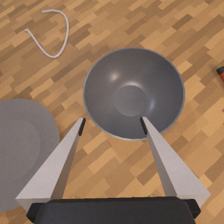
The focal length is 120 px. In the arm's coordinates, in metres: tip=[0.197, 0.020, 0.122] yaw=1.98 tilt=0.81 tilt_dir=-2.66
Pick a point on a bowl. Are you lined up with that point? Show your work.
Bowl: pixel (133, 93)
Where the gripper would land if lowered straight down: (116, 128)
Error right in the picture ≈ 0.036 m
Error up in the picture ≈ 0.079 m
Picture right, in the arm's axes = (cos(yaw), sin(yaw)) = (cos(1.98), sin(1.98)) = (-0.398, 0.917)
Picture up, in the arm's axes = (-sin(yaw), cos(yaw)) = (-0.917, -0.398)
Move = error right · picture right + error up · picture up = 0.036 · (-0.398, 0.917) + 0.079 · (-0.917, -0.398) = (-0.087, 0.002) m
Goal = tip + move = (0.197, 0.020) + (-0.087, 0.002) = (0.110, 0.022) m
Distance to move = √((-0.087)² + 0.002²) = 0.087 m
Lined up (within 0.02 m)? 0.087 ≥ 0.02, so no
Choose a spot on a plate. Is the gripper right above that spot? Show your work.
Plate: pixel (6, 152)
Where the gripper would land if lowered straight down: (116, 128)
Error right in the picture ≈ -0.227 m
Error up in the picture ≈ -0.041 m
Picture right, in the arm's axes = (cos(yaw), sin(yaw)) = (cos(1.98), sin(1.98)) = (-0.398, 0.917)
Picture up, in the arm's axes = (-sin(yaw), cos(yaw)) = (-0.917, -0.398)
Move = error right · picture right + error up · picture up = -0.227 · (-0.398, 0.917) + (-0.041) · (-0.917, -0.398) = (0.128, -0.192) m
Goal = tip + move = (0.197, 0.020) + (0.128, -0.192) = (0.325, -0.172) m
Distance to move = √(0.128² + (-0.192)²) = 0.231 m
Lined up (within 0.02 m)? 0.231 ≥ 0.02, so no
